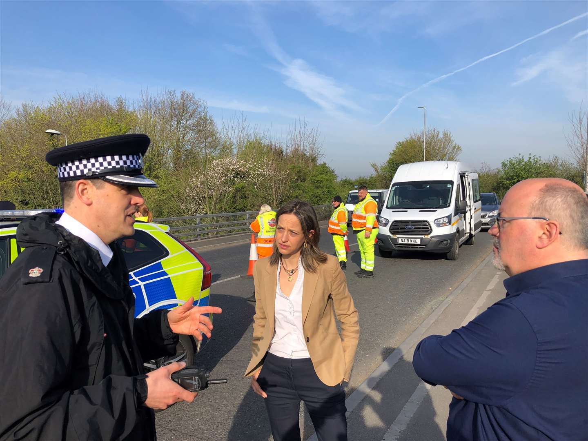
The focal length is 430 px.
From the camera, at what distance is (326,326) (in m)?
2.65

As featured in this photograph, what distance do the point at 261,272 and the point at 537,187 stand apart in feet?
5.65

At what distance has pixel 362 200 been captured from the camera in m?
10.4

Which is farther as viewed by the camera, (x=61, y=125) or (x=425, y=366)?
(x=61, y=125)

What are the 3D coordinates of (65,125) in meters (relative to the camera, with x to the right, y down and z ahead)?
(-11.25, -4.66, 21.09)

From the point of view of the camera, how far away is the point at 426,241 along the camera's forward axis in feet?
38.6

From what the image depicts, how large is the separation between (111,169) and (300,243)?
4.75 ft

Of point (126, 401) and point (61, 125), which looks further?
point (61, 125)

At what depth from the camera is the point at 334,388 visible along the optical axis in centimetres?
250

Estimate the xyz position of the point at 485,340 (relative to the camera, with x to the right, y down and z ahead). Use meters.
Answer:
(0.62, 0.39, 1.39)

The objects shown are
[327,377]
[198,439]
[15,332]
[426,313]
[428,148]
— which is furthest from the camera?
[428,148]

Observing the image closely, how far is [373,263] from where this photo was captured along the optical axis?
9945 mm

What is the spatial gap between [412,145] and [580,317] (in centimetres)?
5010

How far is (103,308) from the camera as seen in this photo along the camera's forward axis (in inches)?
58.7

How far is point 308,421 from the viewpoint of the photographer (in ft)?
12.3

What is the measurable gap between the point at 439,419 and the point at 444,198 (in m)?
9.92

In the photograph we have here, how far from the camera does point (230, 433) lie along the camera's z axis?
3514mm

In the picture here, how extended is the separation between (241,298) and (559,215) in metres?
6.86

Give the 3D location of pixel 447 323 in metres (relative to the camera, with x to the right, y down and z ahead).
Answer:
(2.25, 1.51, 6.28)

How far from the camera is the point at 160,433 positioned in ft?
11.6

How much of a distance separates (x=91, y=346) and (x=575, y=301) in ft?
5.15

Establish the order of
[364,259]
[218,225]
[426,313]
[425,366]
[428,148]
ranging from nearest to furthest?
[425,366]
[426,313]
[364,259]
[218,225]
[428,148]

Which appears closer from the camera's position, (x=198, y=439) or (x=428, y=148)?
(x=198, y=439)
